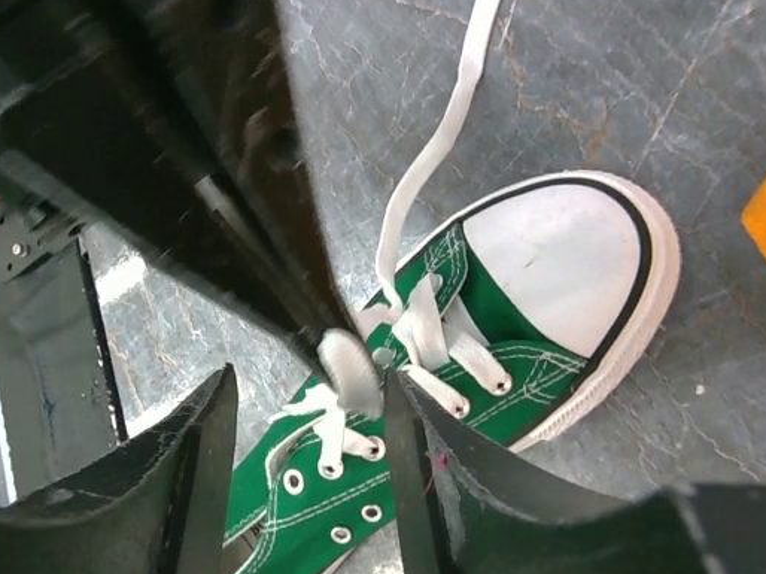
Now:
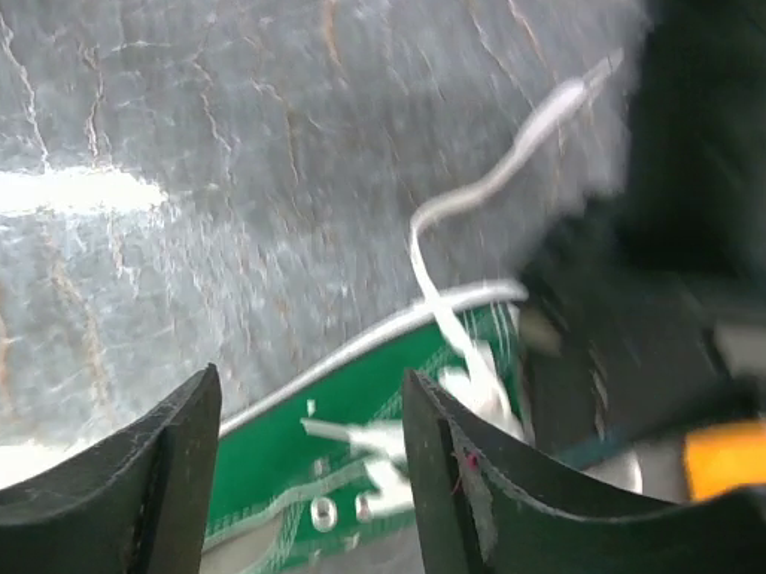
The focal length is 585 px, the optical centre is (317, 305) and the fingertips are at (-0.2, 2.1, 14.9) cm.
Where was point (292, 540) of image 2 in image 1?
[276, 514]
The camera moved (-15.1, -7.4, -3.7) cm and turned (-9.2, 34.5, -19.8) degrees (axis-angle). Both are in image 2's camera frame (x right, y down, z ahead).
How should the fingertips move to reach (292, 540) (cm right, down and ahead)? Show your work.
Match in image 1: (276, 514)
Lens distortion: small
Corrected for the turn = (276, 514) rotated by (9.2, -34.5, 19.8) degrees = (-208, 354)
Parallax in x = -208 - 292 = -500 px
Pixels from centre = -208 - 317 = -525 px
Depth = (focal length * move right - pixels from centre * move ahead) / parallax = (585 * (-15.1) - (-525) * (-3.7)) / (-500) = (-8833.5 - 1942.5) / (-500) = -10776 / (-500) = 21.6 cm
Right of the camera = (x - centre x) * depth / focal length = (292 - 317) * 21.6 / 585 = -0.9 cm
Down from the camera = (y - centre y) * depth / focal length = (540 - 305) * 21.6 / 585 = 8.7 cm
Offset = (right, down, depth) - fingertips = (-0.9, 8.7, 21.6) - (-0.2, 2.1, 14.9) = (-0.7, 6.6, 6.7) cm
Would the fingertips close on that exact spot? no
